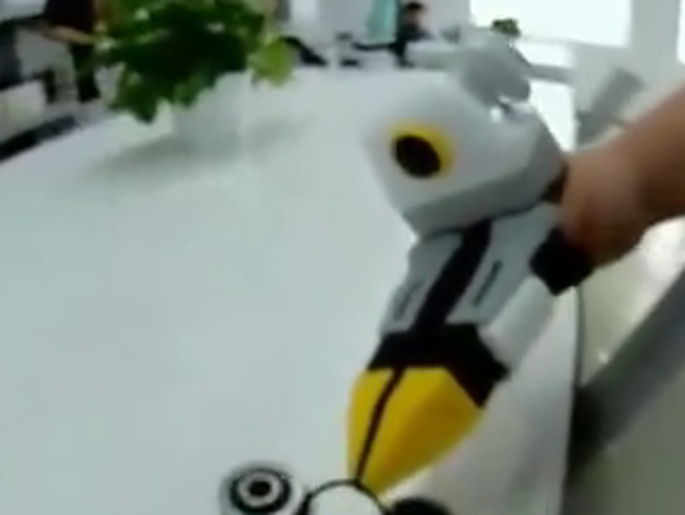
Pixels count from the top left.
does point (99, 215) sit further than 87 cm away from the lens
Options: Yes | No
No
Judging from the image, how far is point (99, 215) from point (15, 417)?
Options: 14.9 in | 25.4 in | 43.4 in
14.9 in
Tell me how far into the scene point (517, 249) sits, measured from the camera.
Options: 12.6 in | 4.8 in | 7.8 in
7.8 in
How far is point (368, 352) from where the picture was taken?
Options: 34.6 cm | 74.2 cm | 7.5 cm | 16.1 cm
34.6 cm
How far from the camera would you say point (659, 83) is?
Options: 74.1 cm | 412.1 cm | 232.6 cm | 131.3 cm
412.1 cm
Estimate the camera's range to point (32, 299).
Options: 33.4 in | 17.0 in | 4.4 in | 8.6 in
17.0 in
